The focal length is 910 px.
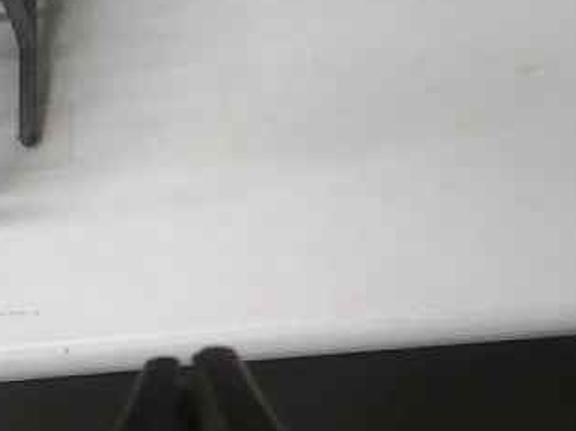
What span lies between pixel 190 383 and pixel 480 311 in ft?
0.992

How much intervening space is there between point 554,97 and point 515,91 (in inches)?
0.67

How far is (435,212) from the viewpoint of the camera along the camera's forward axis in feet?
1.355

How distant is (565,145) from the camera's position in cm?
42.4

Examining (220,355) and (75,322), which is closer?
(220,355)

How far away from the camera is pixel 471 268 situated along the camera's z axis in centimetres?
39.9

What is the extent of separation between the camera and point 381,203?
0.417m

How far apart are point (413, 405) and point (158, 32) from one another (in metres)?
0.800

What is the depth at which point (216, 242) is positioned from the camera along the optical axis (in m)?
0.414

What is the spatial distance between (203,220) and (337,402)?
801 mm

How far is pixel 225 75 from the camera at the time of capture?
0.459 m

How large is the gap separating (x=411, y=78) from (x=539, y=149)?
68 mm

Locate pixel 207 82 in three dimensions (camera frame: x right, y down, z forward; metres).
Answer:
(-0.041, -0.067, 0.457)

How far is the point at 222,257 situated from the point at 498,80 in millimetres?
156

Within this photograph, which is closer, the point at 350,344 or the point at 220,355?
the point at 220,355

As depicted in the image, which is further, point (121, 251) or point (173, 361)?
point (121, 251)

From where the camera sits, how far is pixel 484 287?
15.55 inches

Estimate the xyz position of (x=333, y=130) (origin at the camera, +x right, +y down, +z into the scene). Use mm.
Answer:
(21, -40, 437)

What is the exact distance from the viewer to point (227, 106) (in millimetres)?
449

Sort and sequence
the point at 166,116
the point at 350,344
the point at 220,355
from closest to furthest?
the point at 220,355 → the point at 350,344 → the point at 166,116

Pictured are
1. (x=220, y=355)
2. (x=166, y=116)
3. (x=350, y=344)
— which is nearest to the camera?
(x=220, y=355)

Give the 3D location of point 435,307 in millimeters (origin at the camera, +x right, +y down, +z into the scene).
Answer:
(60, 38, 392)

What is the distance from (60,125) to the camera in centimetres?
45.1
